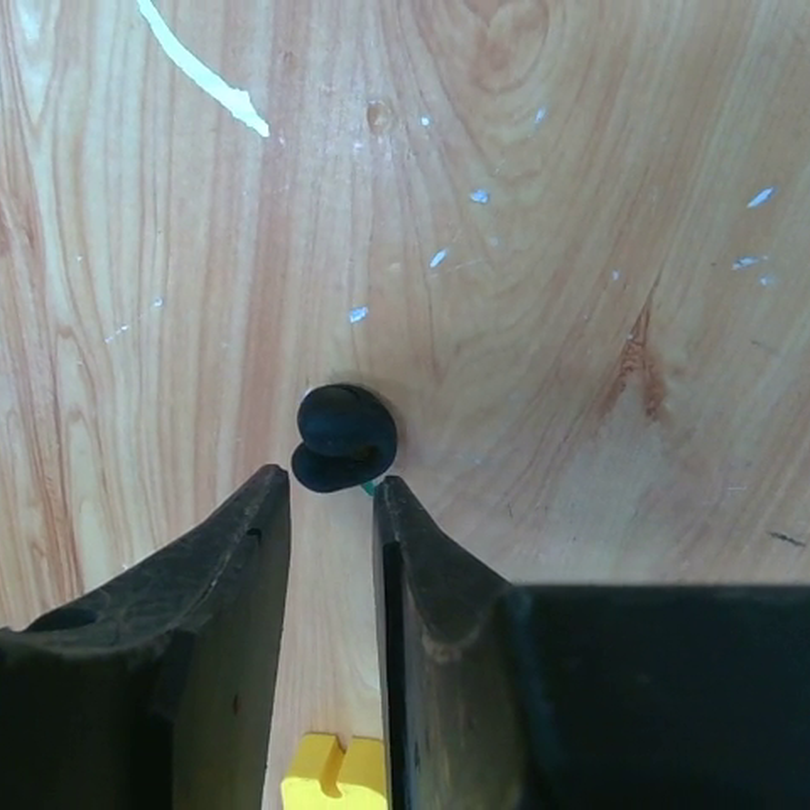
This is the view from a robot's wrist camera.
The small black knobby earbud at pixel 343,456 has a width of 2.0 cm.
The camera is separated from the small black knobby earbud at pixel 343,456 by 15.9 cm.
